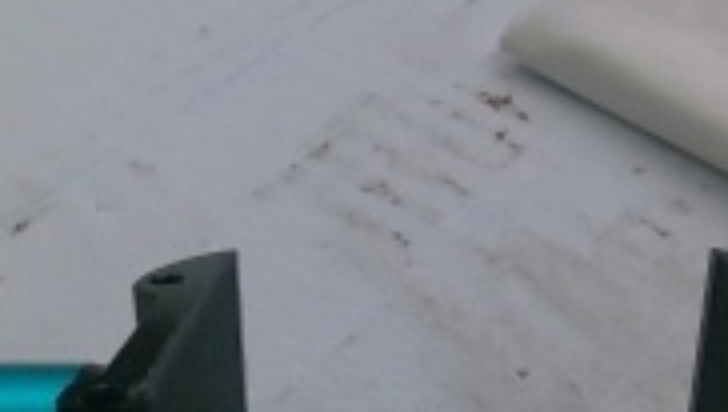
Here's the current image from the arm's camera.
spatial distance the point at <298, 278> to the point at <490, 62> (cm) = 9.4
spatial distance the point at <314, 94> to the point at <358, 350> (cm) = 8.6
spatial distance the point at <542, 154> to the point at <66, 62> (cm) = 13.6
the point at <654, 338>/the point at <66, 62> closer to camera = point at <654, 338>
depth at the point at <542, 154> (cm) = 22.6
